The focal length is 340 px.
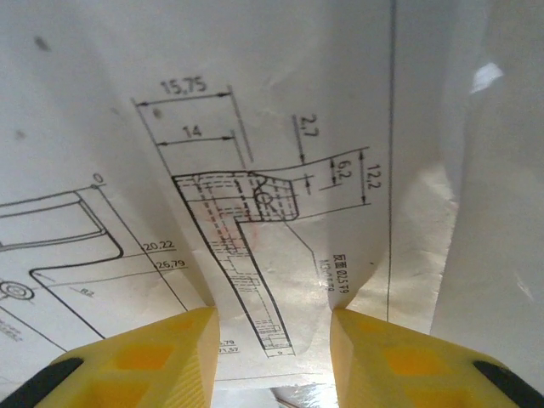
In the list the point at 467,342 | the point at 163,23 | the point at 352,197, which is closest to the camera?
the point at 163,23

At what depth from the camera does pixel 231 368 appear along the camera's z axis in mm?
114

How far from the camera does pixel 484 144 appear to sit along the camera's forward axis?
6.2 centimetres

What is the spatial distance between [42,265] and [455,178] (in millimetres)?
93

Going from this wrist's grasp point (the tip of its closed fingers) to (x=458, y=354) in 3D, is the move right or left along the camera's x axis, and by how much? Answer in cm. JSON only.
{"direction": "right", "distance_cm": 3.6}

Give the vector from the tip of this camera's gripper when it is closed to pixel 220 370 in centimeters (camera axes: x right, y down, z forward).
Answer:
(-1.9, 2.5, 2.3)

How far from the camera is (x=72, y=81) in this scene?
49 millimetres

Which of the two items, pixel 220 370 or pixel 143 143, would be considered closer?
pixel 143 143

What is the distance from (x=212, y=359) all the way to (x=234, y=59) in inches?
2.88

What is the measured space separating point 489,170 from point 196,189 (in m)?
0.057

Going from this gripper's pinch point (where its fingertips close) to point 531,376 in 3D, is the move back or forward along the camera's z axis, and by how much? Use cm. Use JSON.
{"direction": "forward", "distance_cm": 2.9}

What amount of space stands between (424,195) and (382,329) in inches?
1.28

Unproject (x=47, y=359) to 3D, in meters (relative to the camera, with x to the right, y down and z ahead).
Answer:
(-0.077, 0.054, 0.114)

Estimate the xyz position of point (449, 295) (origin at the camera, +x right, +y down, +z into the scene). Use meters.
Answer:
(0.049, 0.025, 0.091)

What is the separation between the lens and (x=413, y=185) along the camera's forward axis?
0.207 feet

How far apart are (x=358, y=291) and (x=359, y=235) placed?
0.021 metres

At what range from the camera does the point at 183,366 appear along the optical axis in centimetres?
6.1

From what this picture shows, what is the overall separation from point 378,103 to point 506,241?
52 mm

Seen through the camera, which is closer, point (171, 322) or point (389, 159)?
point (389, 159)

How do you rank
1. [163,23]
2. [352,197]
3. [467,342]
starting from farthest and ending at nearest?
1. [467,342]
2. [352,197]
3. [163,23]

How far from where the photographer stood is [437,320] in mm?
99

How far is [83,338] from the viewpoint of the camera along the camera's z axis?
10.4cm

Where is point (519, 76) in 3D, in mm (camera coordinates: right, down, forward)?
(40, -20, 53)

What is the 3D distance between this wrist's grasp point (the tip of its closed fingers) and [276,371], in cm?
3.1

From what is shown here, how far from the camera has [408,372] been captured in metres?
0.071

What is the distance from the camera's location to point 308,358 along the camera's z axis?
0.108 meters
